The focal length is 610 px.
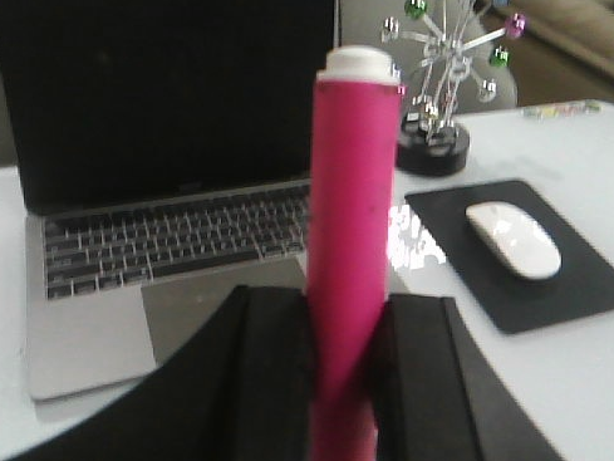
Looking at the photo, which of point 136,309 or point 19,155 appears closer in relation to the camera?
point 136,309

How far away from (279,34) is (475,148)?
31.6 centimetres

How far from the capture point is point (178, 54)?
56.4cm

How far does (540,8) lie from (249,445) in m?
1.643

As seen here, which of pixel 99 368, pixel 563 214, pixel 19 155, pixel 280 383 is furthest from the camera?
pixel 563 214

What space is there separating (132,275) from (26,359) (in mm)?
101

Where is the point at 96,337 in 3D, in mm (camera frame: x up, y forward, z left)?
(-80, 482, 158)

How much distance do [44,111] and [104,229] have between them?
115mm

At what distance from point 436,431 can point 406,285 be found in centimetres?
47.9

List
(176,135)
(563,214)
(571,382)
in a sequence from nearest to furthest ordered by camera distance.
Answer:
(571,382) < (176,135) < (563,214)

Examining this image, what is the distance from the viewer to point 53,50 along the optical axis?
52.7 cm

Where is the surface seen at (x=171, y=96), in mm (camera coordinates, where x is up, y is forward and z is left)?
(126, 580, 126)

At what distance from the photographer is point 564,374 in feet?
1.634

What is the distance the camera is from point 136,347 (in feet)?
1.569

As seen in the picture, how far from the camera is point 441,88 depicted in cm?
71.4

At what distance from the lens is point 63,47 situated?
1.733 feet

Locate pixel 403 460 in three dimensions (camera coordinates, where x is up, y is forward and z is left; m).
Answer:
(-0.027, 0.075, -0.012)

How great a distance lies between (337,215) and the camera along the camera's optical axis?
0.103m

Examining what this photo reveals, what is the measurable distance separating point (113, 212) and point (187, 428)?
550 millimetres

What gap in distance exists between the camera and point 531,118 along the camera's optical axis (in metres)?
0.850

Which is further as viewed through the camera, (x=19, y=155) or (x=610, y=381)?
(x=19, y=155)

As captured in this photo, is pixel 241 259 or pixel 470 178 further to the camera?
pixel 470 178

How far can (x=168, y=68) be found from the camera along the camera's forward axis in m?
0.567
